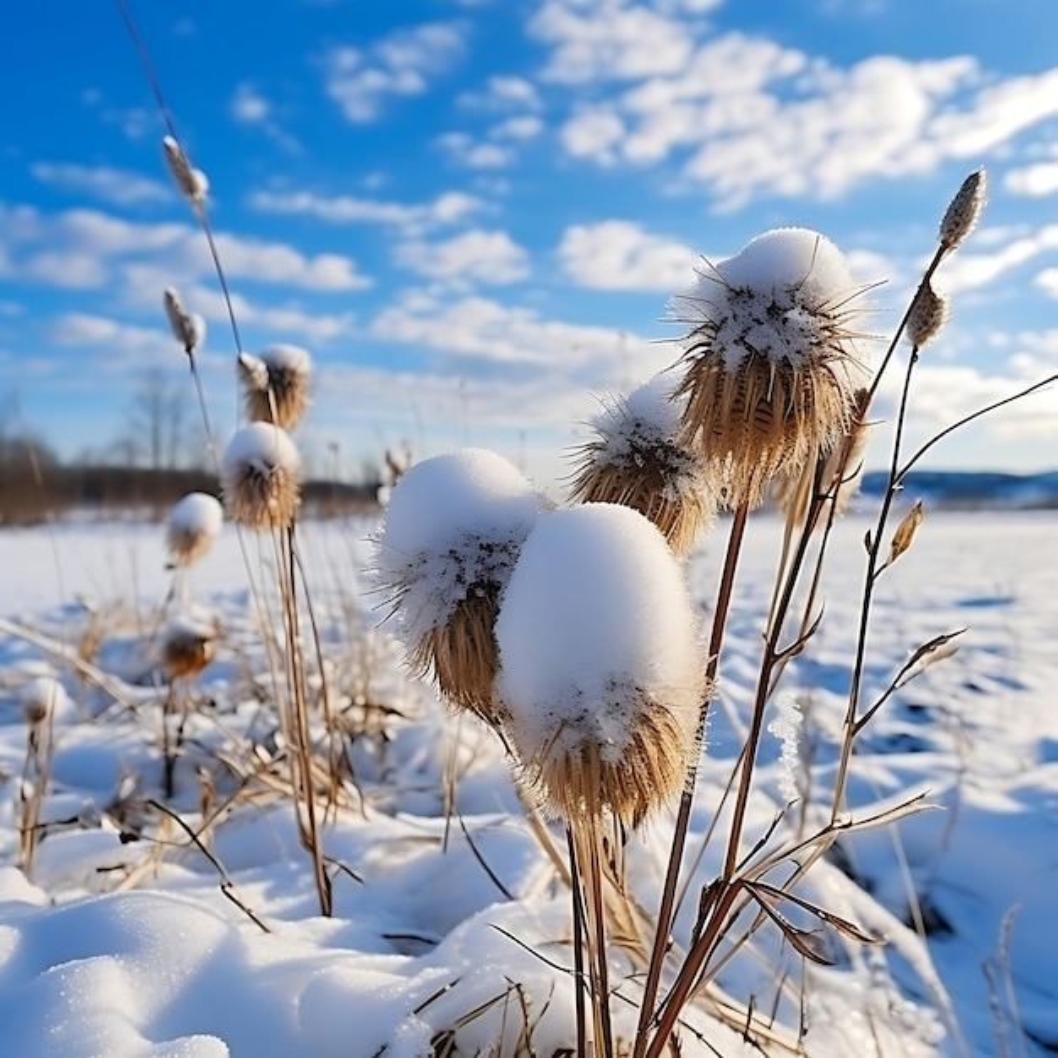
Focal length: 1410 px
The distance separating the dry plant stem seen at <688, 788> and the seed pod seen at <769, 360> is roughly 9cm.
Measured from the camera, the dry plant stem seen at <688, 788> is 30cm away.
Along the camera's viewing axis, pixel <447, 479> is 29cm out.
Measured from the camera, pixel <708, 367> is 29cm away.
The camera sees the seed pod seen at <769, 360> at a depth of 28cm.
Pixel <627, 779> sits 26cm from the camera.
